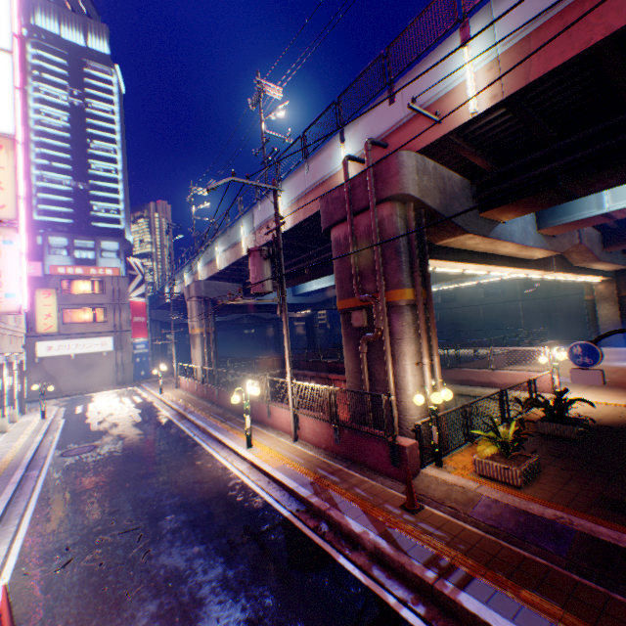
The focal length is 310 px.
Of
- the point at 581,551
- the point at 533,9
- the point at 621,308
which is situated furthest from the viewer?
the point at 621,308

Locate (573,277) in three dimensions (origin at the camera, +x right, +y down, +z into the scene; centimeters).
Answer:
(1982, -271, 2380)

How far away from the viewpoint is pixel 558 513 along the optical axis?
5914 millimetres

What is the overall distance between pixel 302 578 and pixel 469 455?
5.72 metres

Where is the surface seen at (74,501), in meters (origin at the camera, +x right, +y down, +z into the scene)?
(-6.81, 5.38, 8.95)

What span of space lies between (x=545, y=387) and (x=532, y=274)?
8371 millimetres

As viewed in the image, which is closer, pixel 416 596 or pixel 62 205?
pixel 416 596

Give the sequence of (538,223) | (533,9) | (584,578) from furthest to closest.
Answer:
(538,223) → (533,9) → (584,578)

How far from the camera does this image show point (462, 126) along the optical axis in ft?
28.4

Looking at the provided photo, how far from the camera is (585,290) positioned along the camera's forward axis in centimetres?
2997

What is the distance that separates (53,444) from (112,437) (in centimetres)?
264

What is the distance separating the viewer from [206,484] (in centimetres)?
927

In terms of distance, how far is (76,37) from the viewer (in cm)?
5812

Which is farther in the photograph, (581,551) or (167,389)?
(167,389)

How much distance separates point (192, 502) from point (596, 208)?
18335 millimetres

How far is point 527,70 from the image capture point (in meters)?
7.26

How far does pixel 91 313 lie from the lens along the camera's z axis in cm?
3300

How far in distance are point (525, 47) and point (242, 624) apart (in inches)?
498

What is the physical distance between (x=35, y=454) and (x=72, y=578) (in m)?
10.3

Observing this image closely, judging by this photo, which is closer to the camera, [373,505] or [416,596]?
[416,596]

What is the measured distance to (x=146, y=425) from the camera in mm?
16531

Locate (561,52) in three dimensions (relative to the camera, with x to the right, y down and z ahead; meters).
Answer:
(5.36, -5.61, 6.73)

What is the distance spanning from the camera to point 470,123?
8.56m
